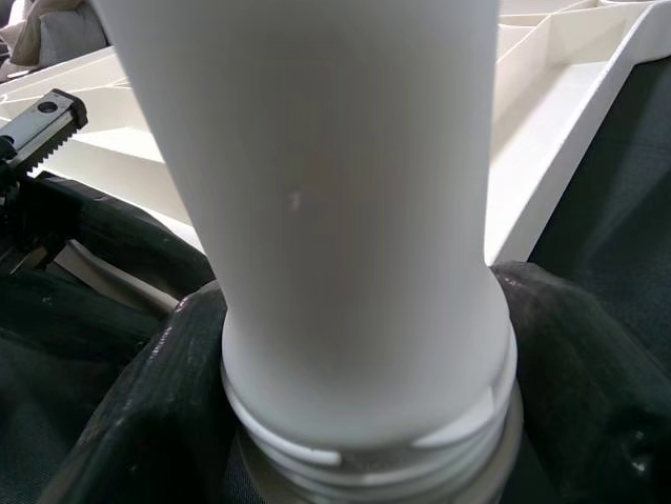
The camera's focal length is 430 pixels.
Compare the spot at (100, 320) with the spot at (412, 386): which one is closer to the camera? the spot at (412, 386)
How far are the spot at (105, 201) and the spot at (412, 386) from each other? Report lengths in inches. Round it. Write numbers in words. five inches
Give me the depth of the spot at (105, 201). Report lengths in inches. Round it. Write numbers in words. six inches
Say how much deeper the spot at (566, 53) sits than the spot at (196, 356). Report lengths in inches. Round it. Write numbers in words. nine inches
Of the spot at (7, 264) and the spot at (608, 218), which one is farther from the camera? the spot at (608, 218)
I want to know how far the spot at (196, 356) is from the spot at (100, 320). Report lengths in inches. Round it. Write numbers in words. three inches
